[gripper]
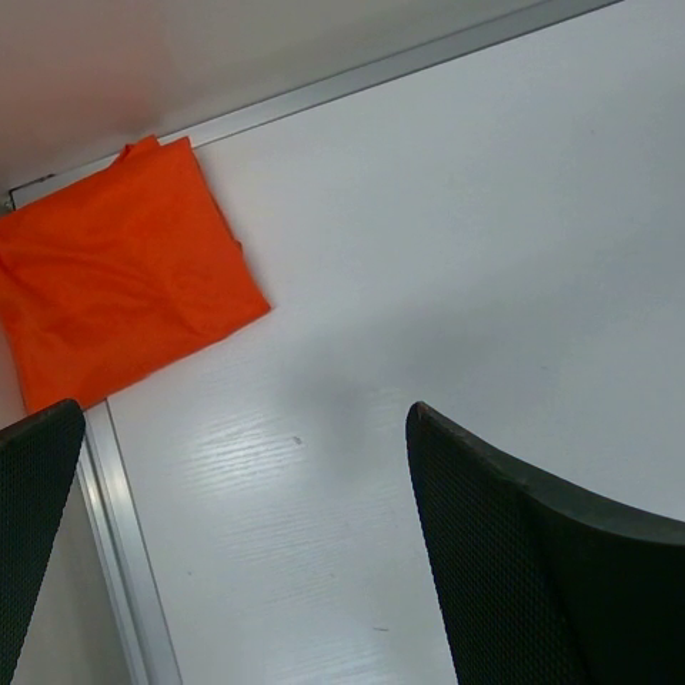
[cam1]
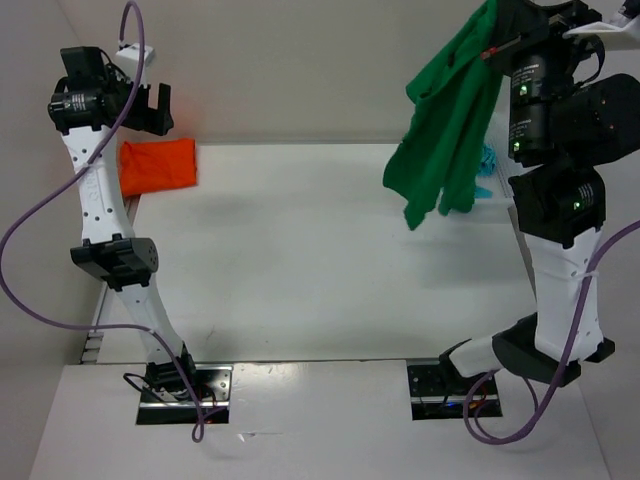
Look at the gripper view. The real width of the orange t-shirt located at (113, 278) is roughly 22 cm.
